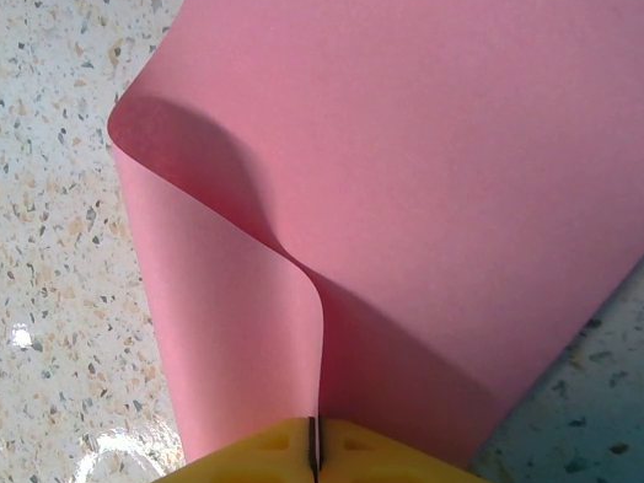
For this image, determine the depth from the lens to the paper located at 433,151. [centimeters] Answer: 8.2 cm
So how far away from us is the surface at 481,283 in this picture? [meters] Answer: 0.079 m
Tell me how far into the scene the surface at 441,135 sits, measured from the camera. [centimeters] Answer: 8.1 cm
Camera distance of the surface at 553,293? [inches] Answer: 3.0 in
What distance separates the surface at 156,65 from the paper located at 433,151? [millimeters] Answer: 63 mm
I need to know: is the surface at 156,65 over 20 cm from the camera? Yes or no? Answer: No
